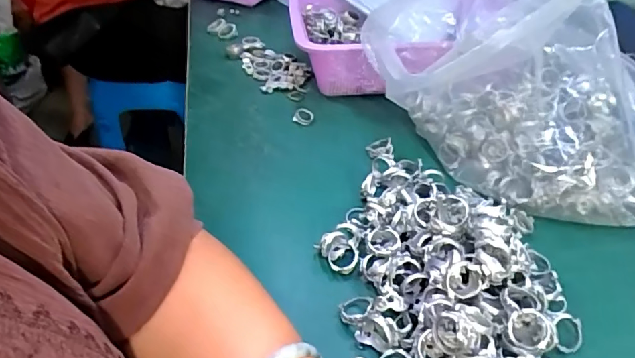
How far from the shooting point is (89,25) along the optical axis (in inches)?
39.47

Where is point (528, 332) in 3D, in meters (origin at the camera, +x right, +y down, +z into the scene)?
(0.142, 0.103, 0.314)

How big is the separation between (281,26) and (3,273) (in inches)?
23.67

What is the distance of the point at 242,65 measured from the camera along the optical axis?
643mm

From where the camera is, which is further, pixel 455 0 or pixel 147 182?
pixel 455 0

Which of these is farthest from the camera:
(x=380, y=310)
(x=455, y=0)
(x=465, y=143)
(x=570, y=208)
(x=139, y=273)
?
(x=455, y=0)

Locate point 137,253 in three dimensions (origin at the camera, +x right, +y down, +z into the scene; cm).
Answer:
(-10.1, 4.2, 26.1)

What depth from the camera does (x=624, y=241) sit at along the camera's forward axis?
0.411 meters

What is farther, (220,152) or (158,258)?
(220,152)

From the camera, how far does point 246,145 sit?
51.0 centimetres

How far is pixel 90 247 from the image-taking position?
240 millimetres

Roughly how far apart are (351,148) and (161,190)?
280 millimetres

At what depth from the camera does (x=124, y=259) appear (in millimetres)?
257

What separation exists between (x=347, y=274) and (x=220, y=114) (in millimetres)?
261

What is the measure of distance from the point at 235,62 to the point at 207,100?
106 millimetres

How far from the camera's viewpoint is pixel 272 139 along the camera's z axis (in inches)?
20.45

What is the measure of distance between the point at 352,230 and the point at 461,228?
8.7cm

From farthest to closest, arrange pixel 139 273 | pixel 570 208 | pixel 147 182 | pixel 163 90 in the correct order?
pixel 163 90
pixel 570 208
pixel 147 182
pixel 139 273

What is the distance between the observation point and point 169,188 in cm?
29.9

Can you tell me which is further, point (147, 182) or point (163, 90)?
point (163, 90)

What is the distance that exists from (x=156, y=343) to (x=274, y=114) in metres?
0.329

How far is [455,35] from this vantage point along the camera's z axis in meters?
0.500

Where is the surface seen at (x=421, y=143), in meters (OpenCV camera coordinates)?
(0.114, -0.039, 0.509)
